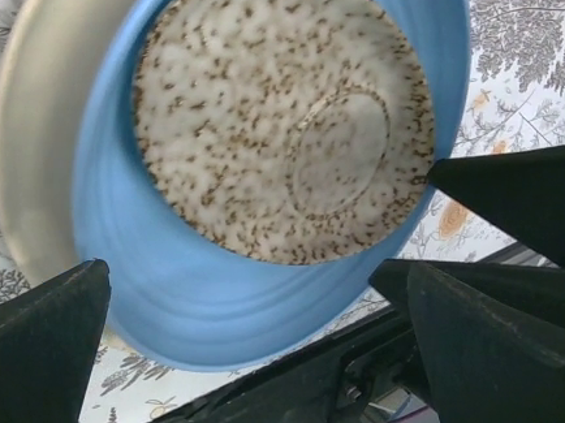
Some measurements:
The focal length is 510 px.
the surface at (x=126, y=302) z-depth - 7 inches
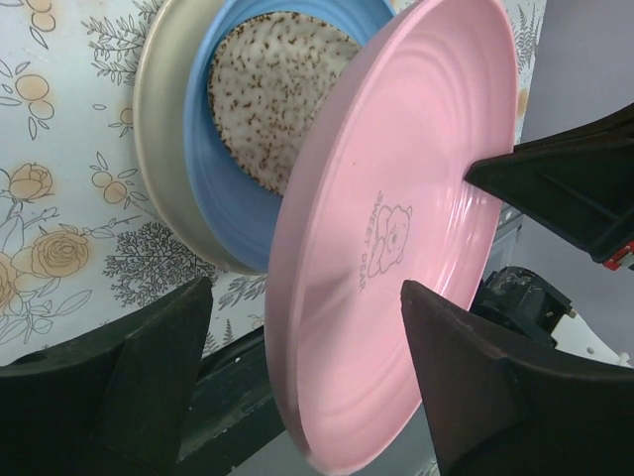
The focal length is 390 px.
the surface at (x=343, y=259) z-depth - 6 inches
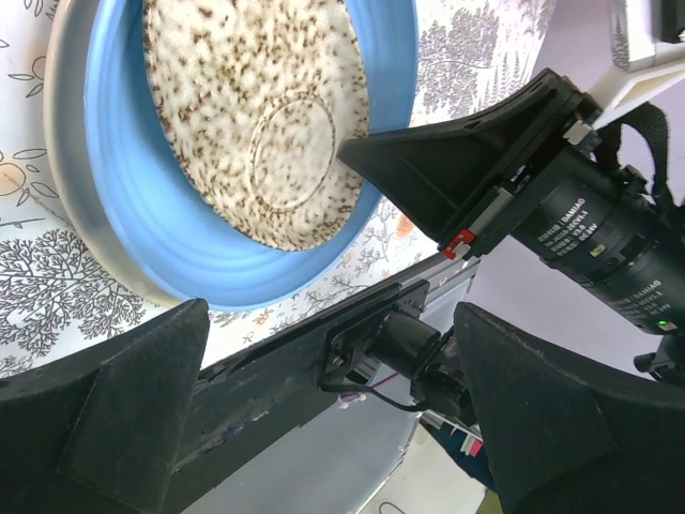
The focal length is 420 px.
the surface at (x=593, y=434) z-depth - 3 inches
